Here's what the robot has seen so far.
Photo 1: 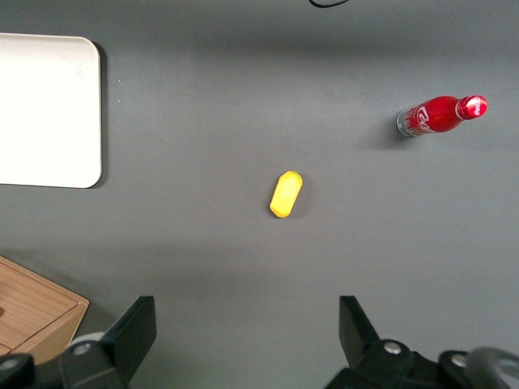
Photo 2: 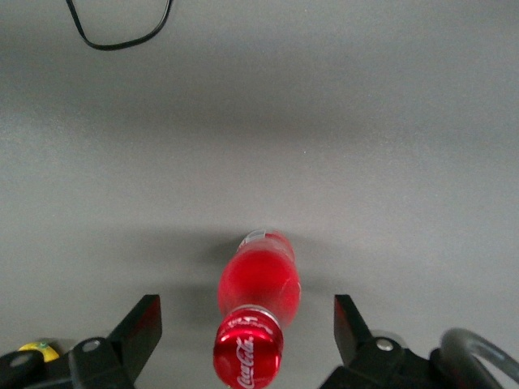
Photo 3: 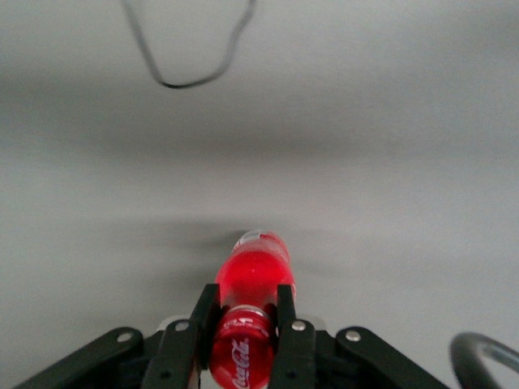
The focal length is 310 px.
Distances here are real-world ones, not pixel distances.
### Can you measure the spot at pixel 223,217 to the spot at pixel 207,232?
1.0 inches

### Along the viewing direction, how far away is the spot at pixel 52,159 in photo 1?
22.5 inches

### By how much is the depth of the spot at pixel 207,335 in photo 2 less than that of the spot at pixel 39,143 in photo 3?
2.3 inches

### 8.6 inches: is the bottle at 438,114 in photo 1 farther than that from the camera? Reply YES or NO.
YES

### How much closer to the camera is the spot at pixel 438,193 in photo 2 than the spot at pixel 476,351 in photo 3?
3.6 inches

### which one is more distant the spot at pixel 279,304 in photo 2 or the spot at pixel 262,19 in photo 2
The spot at pixel 262,19 in photo 2

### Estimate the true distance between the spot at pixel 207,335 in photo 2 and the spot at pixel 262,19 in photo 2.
12.0 inches

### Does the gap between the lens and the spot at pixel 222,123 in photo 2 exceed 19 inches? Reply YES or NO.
NO

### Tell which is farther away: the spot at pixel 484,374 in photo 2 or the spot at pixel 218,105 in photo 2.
The spot at pixel 218,105 in photo 2

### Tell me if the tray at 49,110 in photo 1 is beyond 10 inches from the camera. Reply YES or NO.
YES

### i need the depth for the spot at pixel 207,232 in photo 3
14.5 inches

